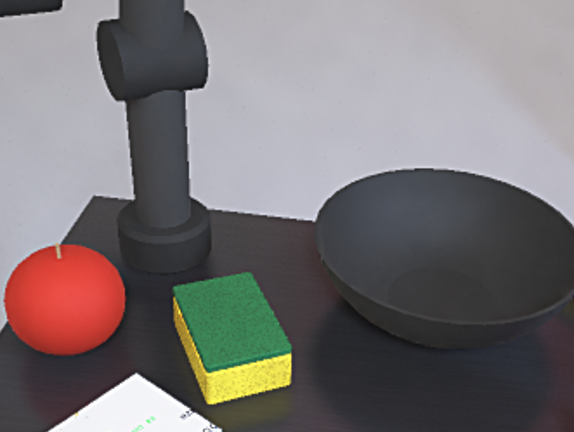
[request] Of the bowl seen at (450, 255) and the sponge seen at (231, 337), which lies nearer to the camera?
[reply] The sponge
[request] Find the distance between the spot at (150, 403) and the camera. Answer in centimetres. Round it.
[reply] 44 cm
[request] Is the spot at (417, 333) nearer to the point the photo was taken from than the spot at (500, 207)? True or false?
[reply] True
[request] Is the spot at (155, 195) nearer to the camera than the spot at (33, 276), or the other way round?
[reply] The spot at (33, 276)
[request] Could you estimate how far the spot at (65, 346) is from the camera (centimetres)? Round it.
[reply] 55 cm
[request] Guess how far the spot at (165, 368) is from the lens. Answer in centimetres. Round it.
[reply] 56 cm
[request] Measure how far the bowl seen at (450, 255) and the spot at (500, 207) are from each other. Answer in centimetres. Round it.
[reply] 6 cm
